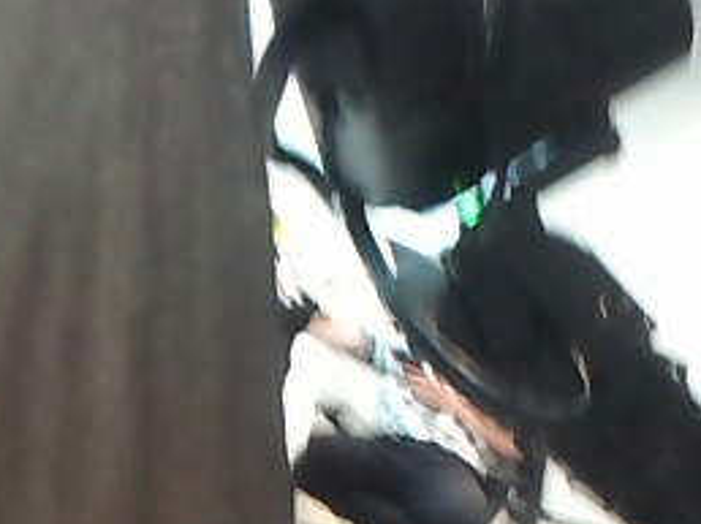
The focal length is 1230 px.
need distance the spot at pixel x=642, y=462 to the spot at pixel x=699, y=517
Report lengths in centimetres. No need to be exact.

3

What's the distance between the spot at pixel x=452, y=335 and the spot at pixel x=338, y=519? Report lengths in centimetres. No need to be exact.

342

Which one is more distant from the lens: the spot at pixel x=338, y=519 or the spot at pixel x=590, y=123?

spot at pixel x=338, y=519

